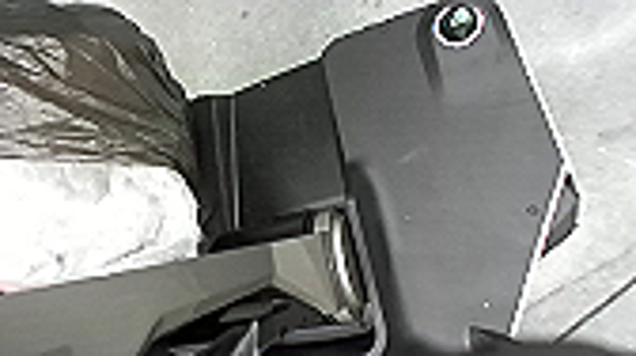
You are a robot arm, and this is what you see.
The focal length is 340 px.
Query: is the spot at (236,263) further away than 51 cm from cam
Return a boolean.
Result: false
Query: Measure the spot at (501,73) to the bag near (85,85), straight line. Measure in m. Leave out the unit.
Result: 0.448
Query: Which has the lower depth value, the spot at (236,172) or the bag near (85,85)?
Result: bag near (85,85)
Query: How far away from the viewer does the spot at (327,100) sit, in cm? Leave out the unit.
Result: 54.1
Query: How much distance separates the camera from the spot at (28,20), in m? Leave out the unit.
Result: 0.292
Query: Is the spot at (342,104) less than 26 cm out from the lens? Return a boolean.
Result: false
